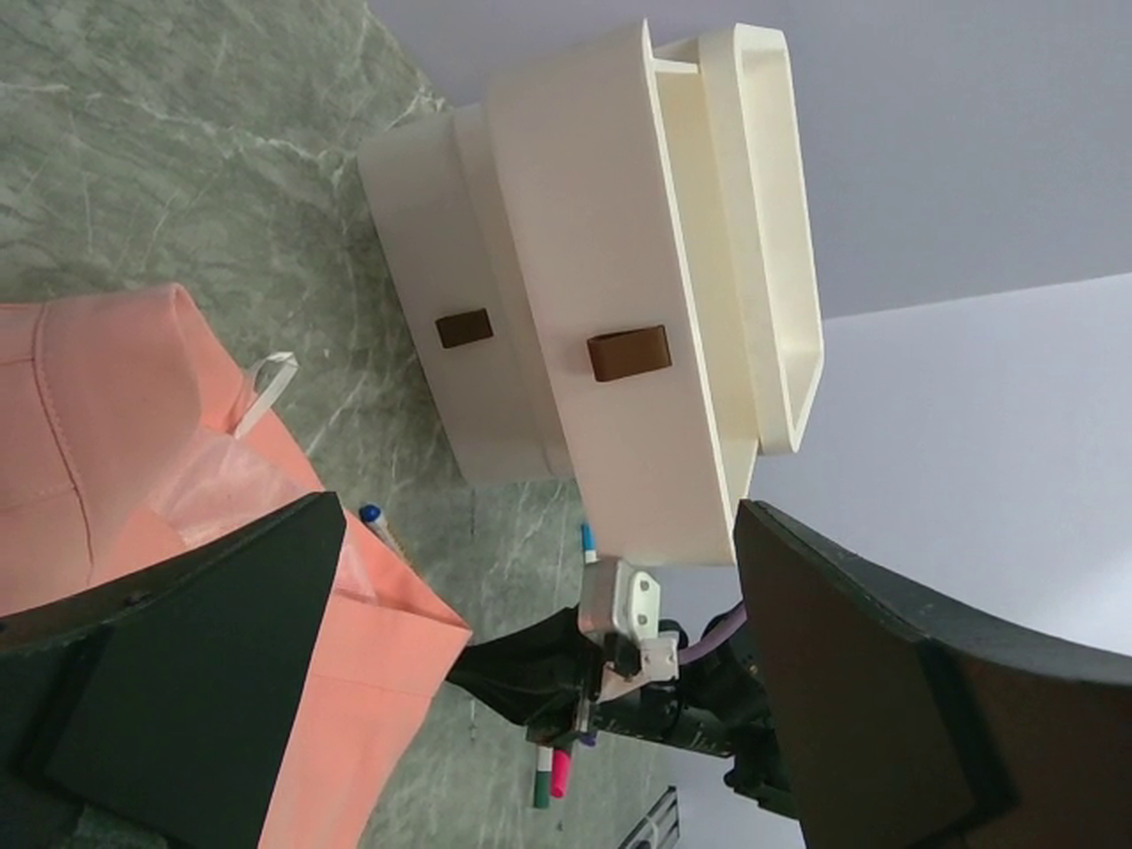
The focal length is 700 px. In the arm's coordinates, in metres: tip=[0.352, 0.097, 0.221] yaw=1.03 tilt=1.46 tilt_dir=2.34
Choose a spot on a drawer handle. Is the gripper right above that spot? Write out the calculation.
Drawer handle: at (630, 352)
Spot straight below the gripper: (70, 563)
Error right in the picture ≈ 0.139 m
Error up in the picture ≈ 0.118 m
Picture right, in the arm's axes = (cos(yaw), sin(yaw)) = (cos(1.03), sin(1.03)) = (0.515, 0.857)
Picture up, in the arm's axes = (-sin(yaw), cos(yaw)) = (-0.857, 0.515)
Move = error right × picture right + error up × picture up = 0.139 × (0.515, 0.857) + 0.118 × (-0.857, 0.515) = (-0.030, 0.180) m
Target = tip + move = (0.352, 0.097) + (-0.030, 0.180) = (0.322, 0.277) m
Distance to move = √((-0.030)² + 0.180²) = 0.182 m
Lined up (within 0.02 m)? 0.182 ≥ 0.02, so no
